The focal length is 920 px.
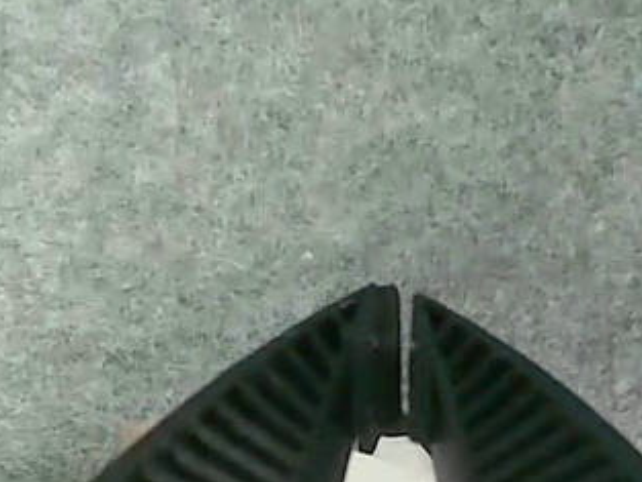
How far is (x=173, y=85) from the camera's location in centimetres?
21.6

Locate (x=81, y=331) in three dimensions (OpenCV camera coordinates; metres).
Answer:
(-0.058, 0.022, 0.245)

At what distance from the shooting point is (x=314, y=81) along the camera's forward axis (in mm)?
211

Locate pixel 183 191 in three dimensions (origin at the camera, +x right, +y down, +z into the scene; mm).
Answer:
(-32, -12, 227)

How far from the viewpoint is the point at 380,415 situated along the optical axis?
12.5cm

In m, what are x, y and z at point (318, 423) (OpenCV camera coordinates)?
(0.000, 0.020, 0.107)

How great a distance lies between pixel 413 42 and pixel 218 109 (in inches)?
1.87

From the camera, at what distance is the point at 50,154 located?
0.745 feet

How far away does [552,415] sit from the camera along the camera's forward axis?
104mm

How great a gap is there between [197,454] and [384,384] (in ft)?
0.106

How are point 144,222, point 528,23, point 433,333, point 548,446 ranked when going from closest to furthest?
point 548,446 → point 433,333 → point 528,23 → point 144,222

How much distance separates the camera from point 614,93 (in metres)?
0.203

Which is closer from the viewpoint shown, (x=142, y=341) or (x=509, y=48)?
(x=509, y=48)

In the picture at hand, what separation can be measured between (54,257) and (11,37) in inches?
2.10

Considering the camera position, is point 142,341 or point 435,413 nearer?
point 435,413

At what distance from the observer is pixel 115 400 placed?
25.2 cm

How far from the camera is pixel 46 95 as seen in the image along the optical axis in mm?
221

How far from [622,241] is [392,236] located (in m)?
0.056

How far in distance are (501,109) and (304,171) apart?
1.91 inches

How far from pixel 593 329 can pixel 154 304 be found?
109 millimetres

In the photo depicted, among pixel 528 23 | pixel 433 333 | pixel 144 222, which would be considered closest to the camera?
pixel 433 333

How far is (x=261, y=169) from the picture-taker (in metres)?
0.222

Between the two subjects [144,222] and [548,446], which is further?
[144,222]
